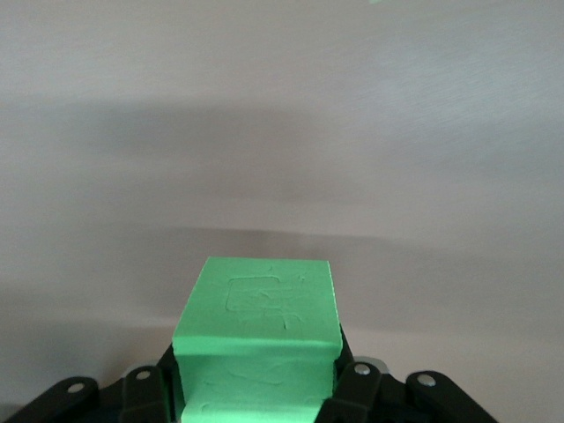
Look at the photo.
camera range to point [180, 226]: 23.2 centimetres
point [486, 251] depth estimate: 22.8 centimetres
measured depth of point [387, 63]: 19.8 centimetres
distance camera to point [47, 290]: 24.9 centimetres
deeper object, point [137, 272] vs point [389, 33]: Point [137, 272]
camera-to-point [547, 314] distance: 23.8 centimetres
